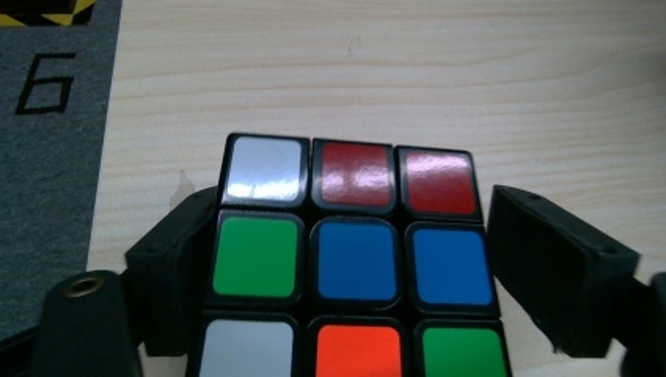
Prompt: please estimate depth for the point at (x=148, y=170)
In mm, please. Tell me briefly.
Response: Somewhere near 132 mm.

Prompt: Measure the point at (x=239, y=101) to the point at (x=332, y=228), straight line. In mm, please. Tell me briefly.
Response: Just about 104 mm.

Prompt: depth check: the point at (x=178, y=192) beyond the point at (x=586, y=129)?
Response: no

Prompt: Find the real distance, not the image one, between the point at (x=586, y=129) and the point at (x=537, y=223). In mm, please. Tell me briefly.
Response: The distance is about 123 mm.

